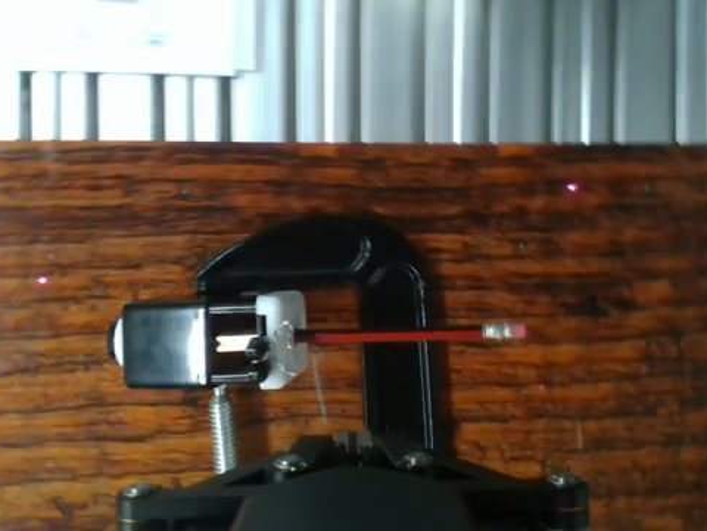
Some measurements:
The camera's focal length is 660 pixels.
### How far apart, point to point, are the black block near 165,347 and the wooden table near 659,266? Give it in inches. Return JSON.
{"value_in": 11.7}

### More than 8.6 inches between the camera and the black C-clamp near 392,317? Return JSON.
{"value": true}

### How far off is the black block near 165,347 from whoever took this picture? Give it in inches. Return JSON.
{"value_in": 13.0}

### Camera distance of the wooden table near 659,266? Give it in inches. Return JSON.
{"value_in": 16.3}

### Depth comparison between the spot at 538,36 and the small white pencil sharpener near 282,339: which is farther? Return JSON.
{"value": "spot at 538,36"}

### Tell me the distance between the camera and the spot at 100,112. Give it in inches. Return JSON.
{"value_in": 16.1}

### what is distance of the spot at 55,170 to the camera
Give it in inches. Return JSON.
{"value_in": 16.1}

